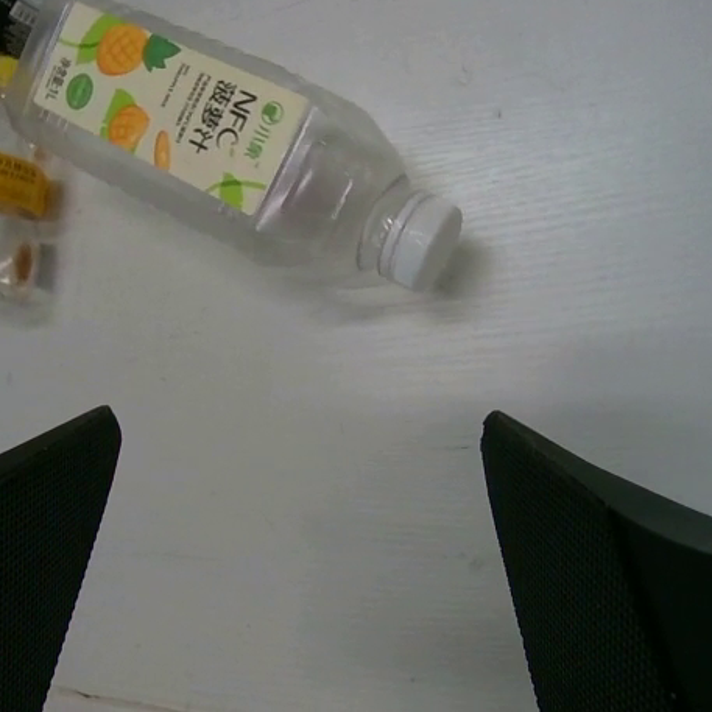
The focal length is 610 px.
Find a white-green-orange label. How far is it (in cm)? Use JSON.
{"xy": [207, 122], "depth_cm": 25.0}
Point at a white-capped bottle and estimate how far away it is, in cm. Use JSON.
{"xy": [250, 153], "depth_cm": 24.3}
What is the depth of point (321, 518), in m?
0.319
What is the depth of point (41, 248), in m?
0.395
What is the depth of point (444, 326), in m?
0.294
